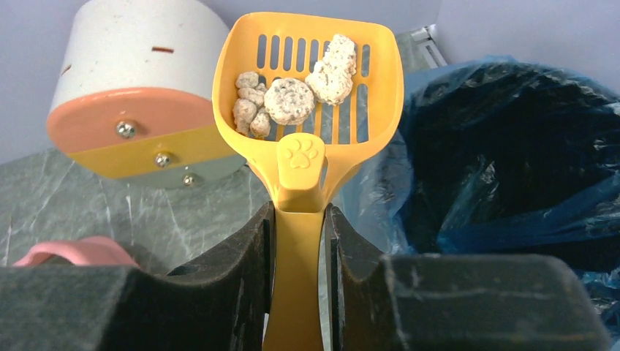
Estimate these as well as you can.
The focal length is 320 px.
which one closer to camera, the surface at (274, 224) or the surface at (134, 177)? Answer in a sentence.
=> The surface at (274, 224) is the nearer one.
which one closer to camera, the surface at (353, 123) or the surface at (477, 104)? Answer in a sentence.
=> The surface at (353, 123) is the nearer one.
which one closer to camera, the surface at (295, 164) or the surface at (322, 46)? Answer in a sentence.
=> The surface at (295, 164) is the nearer one.
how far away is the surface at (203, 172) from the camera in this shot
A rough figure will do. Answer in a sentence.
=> That's 50 cm.
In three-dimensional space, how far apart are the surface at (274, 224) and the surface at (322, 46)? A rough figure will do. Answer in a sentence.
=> It comes to 13 cm.
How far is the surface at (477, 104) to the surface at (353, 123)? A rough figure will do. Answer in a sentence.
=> It's about 18 cm.
